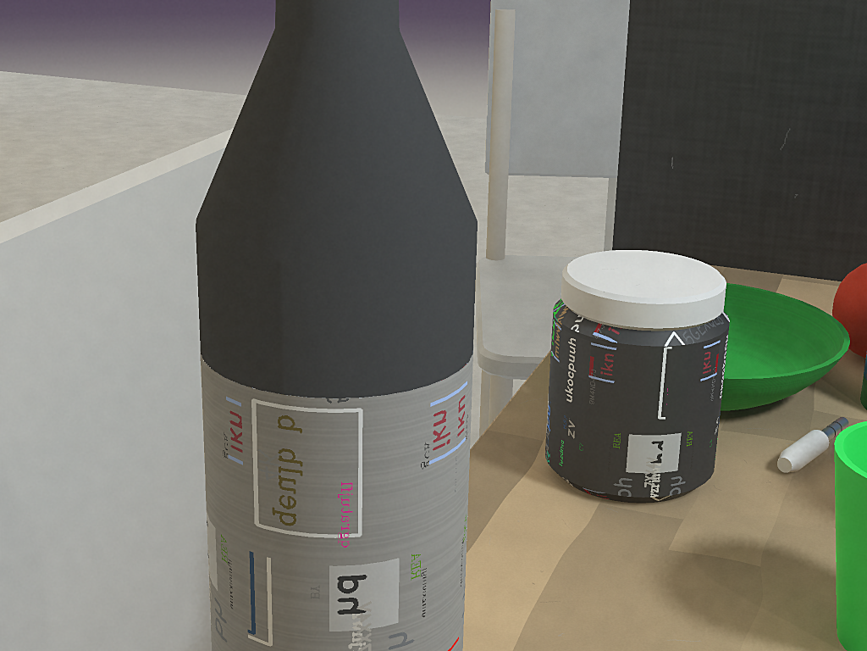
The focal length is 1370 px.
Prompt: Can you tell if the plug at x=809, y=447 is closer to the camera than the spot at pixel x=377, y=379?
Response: no

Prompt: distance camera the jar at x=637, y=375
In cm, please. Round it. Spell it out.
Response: fifty-nine centimetres

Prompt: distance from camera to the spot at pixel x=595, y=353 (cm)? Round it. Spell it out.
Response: sixty centimetres

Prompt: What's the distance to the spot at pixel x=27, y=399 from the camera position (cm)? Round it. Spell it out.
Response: sixty-three centimetres

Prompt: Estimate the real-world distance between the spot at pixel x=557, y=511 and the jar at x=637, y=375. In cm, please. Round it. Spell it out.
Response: seven centimetres

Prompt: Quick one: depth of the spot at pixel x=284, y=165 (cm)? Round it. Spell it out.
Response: thirty-four centimetres

